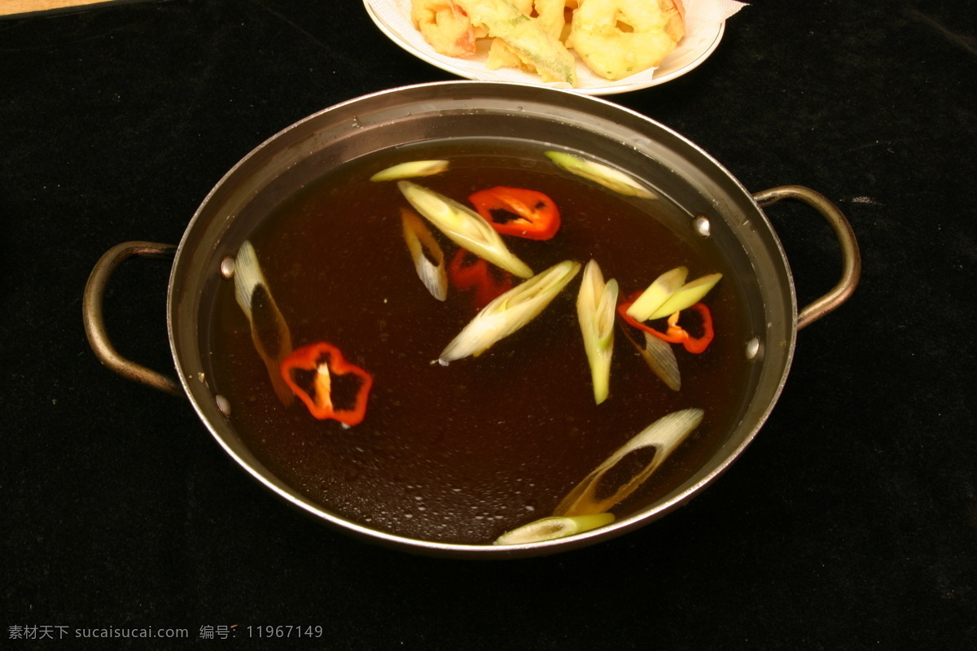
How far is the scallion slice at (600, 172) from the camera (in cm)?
75.9
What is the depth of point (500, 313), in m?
0.70
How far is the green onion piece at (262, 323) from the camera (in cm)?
70.0
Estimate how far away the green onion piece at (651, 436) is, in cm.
66.4
